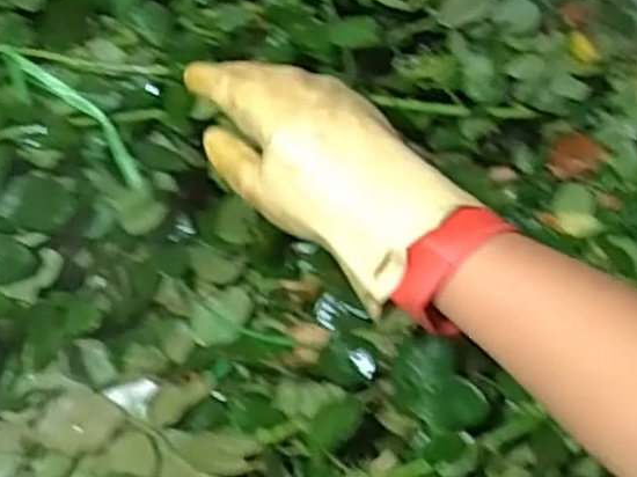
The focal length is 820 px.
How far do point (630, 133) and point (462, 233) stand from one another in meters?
0.430

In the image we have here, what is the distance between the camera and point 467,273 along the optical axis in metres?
0.400

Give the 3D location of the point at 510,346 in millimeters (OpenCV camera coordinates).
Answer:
(91, 51, 388)

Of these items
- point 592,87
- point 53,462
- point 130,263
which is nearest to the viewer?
point 53,462

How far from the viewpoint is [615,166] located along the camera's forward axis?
30.37 inches

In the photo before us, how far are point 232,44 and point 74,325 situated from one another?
0.824ft

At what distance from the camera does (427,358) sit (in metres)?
0.512

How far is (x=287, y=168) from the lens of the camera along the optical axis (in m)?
0.445

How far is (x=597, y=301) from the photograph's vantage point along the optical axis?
367mm

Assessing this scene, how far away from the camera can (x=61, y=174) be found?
65.5 cm

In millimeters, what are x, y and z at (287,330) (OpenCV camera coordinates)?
(-24, 74, 666)

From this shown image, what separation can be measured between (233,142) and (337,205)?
3.68 inches

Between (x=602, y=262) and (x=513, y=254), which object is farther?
(x=602, y=262)

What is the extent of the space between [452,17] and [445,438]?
19.82 inches

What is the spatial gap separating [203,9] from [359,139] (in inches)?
11.49

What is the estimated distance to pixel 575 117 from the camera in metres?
0.779

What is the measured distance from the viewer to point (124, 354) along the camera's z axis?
26.21 inches

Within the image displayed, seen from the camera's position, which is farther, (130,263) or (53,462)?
(130,263)

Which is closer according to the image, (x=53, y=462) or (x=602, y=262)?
(x=53, y=462)

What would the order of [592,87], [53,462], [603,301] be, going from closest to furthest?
[603,301] < [53,462] < [592,87]

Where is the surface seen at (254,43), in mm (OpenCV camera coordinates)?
(-51, -157, 659)

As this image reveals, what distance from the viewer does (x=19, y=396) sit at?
25.63 inches

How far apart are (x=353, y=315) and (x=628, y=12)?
48.8cm
